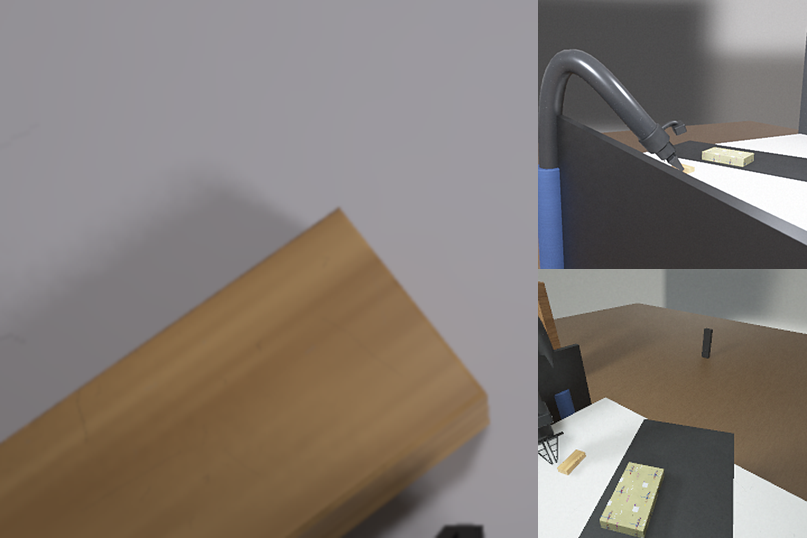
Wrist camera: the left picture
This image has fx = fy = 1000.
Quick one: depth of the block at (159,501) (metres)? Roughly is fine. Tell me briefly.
Somewhere near 0.11 metres.
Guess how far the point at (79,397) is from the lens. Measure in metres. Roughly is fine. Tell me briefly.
Somewhere near 0.12 metres.
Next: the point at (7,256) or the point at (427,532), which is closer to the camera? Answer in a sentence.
It looks like the point at (427,532) is nearer.
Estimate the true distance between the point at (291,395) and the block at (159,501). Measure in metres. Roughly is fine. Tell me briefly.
About 0.02 metres.
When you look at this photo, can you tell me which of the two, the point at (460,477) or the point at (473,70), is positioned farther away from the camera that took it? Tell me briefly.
Probably the point at (473,70).
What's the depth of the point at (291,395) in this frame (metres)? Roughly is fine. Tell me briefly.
Roughly 0.11 metres from the viewpoint.
